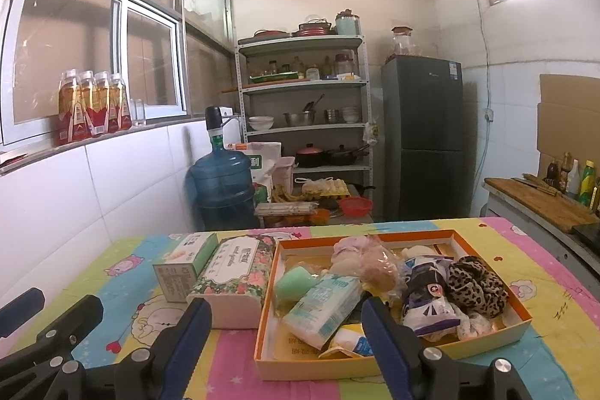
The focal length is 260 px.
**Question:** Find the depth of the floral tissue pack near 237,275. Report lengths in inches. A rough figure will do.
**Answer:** Close to 11 in.

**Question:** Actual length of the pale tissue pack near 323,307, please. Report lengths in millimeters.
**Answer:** It's about 81 mm long.

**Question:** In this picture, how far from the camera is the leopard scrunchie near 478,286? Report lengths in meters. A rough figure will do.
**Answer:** Estimated at 0.23 m.

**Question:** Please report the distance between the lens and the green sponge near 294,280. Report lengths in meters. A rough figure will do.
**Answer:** That's 0.30 m.

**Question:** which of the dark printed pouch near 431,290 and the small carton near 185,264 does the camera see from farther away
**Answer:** The small carton is further away.

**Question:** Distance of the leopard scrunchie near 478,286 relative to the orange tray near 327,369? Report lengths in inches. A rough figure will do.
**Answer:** Roughly 7 in in a straight line.

